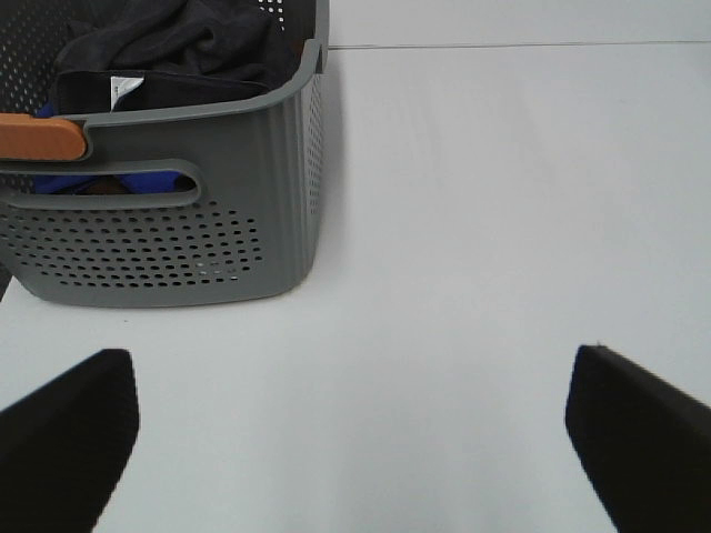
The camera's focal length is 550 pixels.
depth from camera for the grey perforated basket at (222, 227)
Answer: 0.364 meters
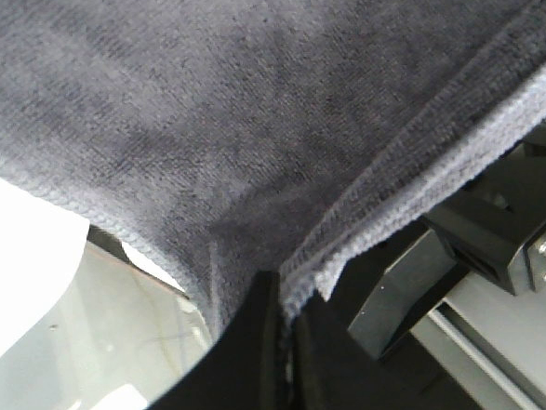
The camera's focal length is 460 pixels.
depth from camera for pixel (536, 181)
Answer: 0.259 meters
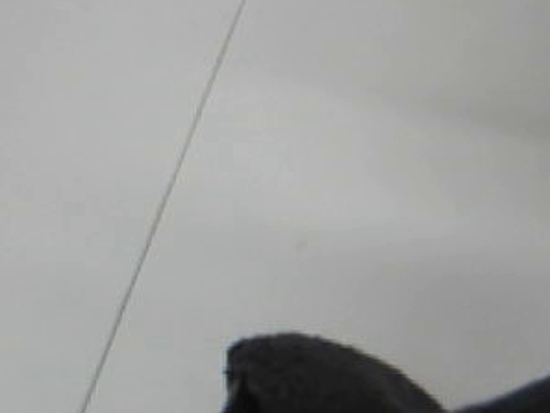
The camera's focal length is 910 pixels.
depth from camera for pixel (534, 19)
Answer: 0.623 meters
